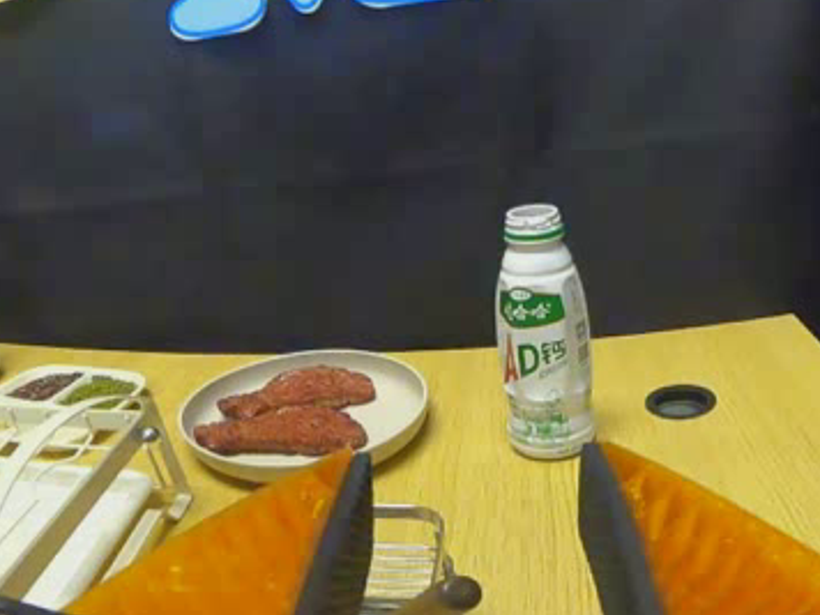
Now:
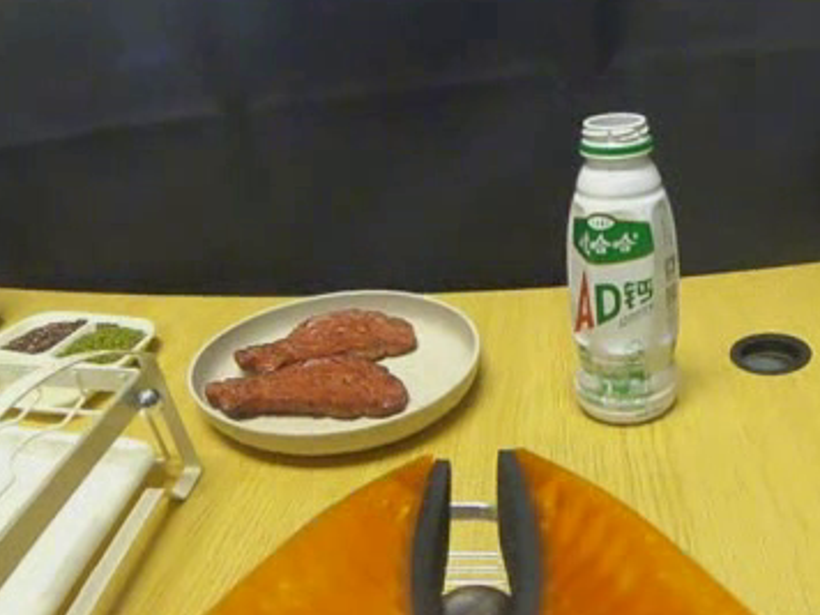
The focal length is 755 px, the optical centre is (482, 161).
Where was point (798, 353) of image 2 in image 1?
[705, 400]
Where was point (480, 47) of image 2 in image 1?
[430, 134]
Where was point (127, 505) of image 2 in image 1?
[131, 524]
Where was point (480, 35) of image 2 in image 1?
[430, 124]
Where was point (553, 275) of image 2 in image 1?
[487, 337]
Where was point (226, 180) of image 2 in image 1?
[207, 249]
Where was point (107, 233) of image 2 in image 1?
[98, 294]
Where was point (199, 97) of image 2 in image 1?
[182, 175]
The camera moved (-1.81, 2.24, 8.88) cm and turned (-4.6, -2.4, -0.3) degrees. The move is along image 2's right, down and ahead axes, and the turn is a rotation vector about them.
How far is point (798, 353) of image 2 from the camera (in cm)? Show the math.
In image 1: (705, 400)
Lens distortion: too large to triangulate
Estimated depth ≈ 46.8 cm
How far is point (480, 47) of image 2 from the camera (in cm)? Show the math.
In image 1: (430, 134)
Lens distortion: too large to triangulate
Estimated depth ≈ 63.4 cm
